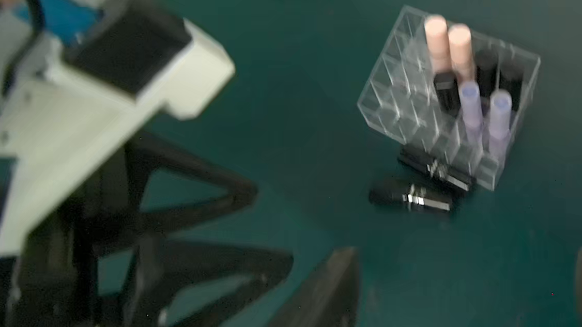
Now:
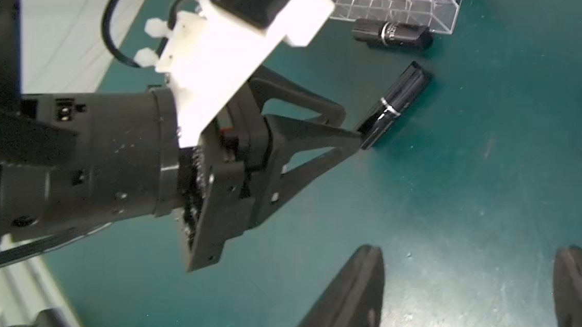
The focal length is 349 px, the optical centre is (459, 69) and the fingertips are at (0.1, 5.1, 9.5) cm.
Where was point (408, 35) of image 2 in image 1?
[459, 181]
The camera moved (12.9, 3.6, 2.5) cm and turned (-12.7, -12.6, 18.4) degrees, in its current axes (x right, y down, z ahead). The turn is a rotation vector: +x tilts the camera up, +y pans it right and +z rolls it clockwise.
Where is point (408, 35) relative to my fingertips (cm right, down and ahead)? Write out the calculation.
In image 1: (459, 181)
Lens distortion: small
With the camera's turn undone = (459, 181) rotated by (12.7, 12.6, -18.4) degrees = (557, 86)
Disparity in x = 557 − 408 = 149 px
Pixels from centre = 557 − 459 = 98 px
Depth = (focal length × move right − pixels from centre × move ahead) / disparity = (349 × 12.9 − 98 × 2.5) / 149 = (4502.1 − 245) / 149 = 4257.1 / 149 = 28.6 cm
Right of the camera ≈ -4.1 cm
Down from the camera ≈ -2.6 cm
Offset = (right, down, depth) − fingertips = (-4.1, -2.6, 28.6) − (0.1, 5.1, 9.5) = (-4.2, -7.7, 19.1) cm
Is that point where the fingertips would close? no
